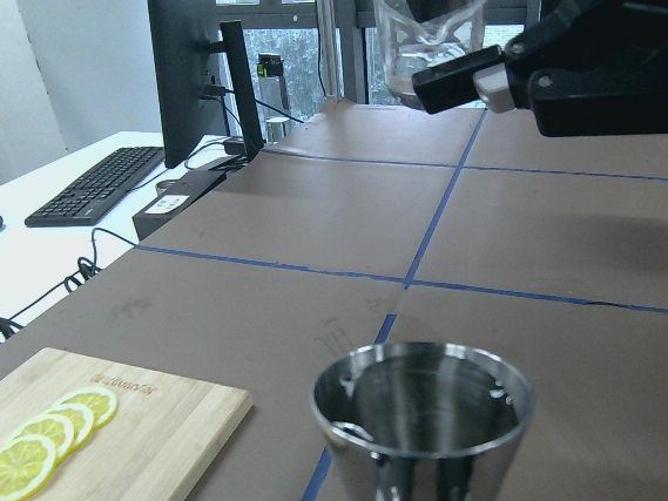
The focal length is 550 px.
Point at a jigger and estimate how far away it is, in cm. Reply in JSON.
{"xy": [423, 439], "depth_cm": 17.7}
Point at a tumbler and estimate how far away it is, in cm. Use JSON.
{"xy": [427, 46], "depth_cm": 23.4}
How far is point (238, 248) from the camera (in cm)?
75.7
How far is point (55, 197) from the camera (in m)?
1.163
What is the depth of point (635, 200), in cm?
83.4
